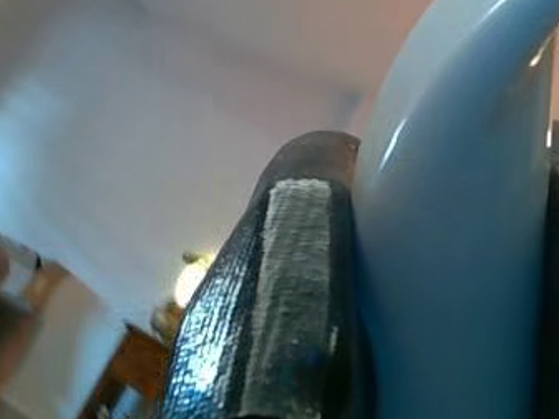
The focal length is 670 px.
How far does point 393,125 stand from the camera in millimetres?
68

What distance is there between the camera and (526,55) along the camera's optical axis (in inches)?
2.43

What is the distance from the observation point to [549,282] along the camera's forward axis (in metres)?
0.07

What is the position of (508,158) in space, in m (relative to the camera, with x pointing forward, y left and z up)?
(0.064, -0.022, 0.005)

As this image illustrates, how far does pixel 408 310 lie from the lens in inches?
2.78

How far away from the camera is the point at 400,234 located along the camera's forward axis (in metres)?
0.07

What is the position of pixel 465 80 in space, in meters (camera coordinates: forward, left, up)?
(0.062, -0.018, 0.012)

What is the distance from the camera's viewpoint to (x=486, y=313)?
7.0 cm

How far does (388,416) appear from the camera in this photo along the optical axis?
7.6cm

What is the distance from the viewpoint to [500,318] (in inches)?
2.77

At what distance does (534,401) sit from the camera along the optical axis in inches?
2.91
